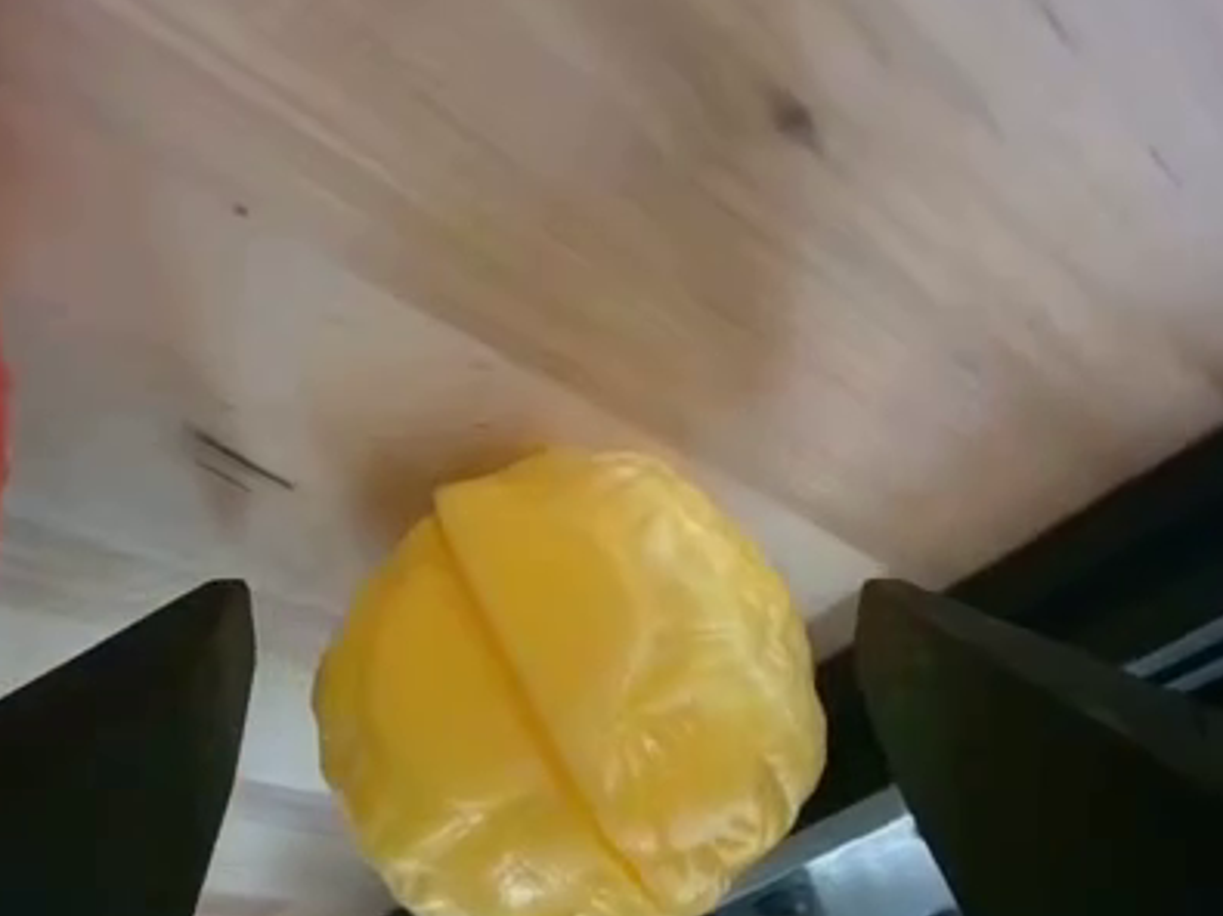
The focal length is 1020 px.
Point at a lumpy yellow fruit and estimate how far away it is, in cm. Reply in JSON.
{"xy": [571, 713], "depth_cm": 8.0}
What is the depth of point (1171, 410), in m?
0.122
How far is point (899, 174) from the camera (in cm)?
8.9
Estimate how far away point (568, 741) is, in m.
0.079
